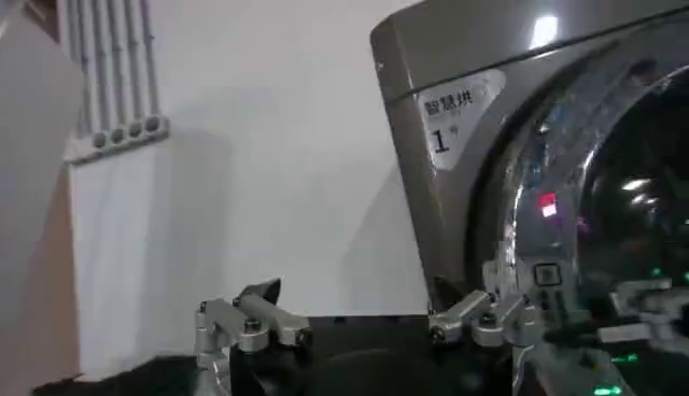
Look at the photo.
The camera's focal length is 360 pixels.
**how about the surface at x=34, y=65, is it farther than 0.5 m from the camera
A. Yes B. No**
A.

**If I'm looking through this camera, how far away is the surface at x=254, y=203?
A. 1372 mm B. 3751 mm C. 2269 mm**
A.

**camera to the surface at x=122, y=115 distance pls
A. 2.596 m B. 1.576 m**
B.

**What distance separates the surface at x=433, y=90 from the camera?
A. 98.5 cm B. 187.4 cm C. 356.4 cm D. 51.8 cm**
D.

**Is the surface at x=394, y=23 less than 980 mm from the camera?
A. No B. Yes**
B.

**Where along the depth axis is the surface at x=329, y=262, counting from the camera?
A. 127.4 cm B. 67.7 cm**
A.

